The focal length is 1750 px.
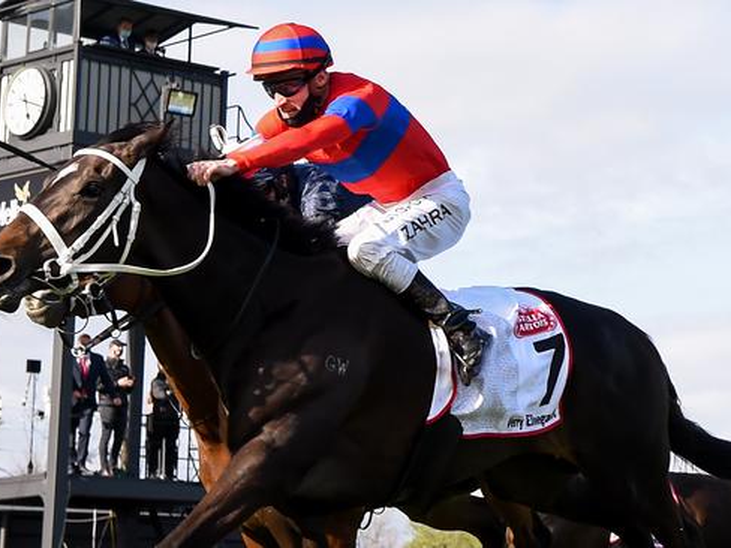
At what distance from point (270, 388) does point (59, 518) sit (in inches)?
517

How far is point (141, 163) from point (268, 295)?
2.38 feet

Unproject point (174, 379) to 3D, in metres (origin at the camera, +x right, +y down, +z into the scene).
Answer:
(-0.76, 0.42, 6.99)

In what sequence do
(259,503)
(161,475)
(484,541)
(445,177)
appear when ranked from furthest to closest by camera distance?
(161,475) → (484,541) → (445,177) → (259,503)

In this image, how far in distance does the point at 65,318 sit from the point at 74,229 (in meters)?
0.37

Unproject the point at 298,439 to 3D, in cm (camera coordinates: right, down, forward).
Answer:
(-25, 63, 662)

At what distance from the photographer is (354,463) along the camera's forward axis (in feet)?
22.4

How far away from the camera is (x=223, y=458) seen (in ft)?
22.4

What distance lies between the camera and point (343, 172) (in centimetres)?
751

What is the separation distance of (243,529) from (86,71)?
1319 centimetres

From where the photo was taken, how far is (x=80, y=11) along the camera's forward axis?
66.5 feet

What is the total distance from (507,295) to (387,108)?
1086 millimetres

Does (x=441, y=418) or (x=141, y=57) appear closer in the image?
(x=441, y=418)

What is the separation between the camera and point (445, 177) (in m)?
7.66

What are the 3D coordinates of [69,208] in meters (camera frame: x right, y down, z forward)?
(-1.12, -0.25, 6.64)

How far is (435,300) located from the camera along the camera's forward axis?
7.21 m

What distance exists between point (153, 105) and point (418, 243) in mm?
13058

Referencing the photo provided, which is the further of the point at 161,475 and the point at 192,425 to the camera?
the point at 161,475

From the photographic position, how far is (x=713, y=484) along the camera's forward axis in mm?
11855

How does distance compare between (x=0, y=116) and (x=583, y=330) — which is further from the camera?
(x=0, y=116)

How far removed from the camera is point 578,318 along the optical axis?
26.3ft

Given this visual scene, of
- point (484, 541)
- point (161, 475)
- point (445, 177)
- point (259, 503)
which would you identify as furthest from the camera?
point (161, 475)

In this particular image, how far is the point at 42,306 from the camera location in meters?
6.65
